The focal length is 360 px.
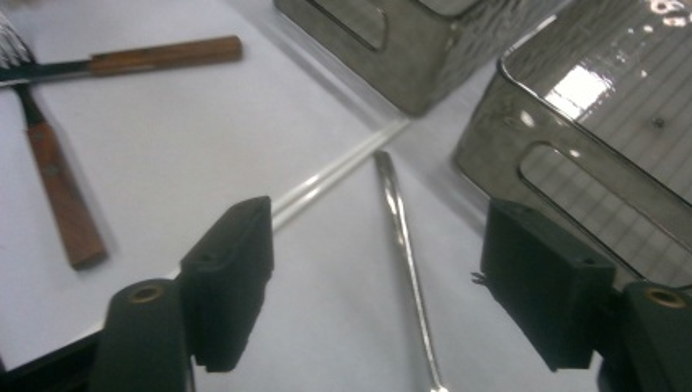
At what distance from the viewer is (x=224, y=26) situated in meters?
0.260

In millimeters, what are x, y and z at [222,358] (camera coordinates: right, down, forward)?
(-24, 32, 70)

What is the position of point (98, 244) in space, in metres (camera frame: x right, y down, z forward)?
(-0.126, 0.024, 0.179)

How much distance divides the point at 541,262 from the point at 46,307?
8.56 inches

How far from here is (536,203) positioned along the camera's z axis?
0.180m

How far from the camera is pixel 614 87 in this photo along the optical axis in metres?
0.251

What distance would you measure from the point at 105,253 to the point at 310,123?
0.136 meters

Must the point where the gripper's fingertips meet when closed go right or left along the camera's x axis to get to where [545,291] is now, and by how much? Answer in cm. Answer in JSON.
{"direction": "right", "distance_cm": 3.3}

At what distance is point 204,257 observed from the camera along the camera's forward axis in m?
0.070

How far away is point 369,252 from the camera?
193 mm

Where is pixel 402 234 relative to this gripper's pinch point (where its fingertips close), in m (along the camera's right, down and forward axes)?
(0.023, 0.015, 0.086)

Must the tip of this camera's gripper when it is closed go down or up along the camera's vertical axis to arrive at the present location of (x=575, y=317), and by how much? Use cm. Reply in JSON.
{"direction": "down", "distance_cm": 1.7}

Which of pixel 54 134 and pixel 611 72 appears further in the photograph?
pixel 611 72

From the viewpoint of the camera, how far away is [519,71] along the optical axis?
0.600 feet

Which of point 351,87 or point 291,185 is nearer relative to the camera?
point 291,185

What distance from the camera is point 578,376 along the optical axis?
170 mm

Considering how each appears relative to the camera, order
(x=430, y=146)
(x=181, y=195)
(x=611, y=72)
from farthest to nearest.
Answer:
(x=611, y=72) > (x=430, y=146) > (x=181, y=195)

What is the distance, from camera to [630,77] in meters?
0.255

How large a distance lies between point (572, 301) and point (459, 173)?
15.5cm

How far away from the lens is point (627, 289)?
63 millimetres

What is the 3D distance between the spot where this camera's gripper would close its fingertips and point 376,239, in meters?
0.087

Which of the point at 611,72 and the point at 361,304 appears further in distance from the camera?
the point at 611,72

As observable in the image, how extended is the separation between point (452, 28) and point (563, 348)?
146 millimetres

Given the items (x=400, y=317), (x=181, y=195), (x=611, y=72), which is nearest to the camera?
(x=400, y=317)

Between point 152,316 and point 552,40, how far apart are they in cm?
21.6

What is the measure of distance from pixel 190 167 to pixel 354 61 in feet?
0.410

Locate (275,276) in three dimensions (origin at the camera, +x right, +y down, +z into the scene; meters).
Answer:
(-0.037, 0.042, 0.186)
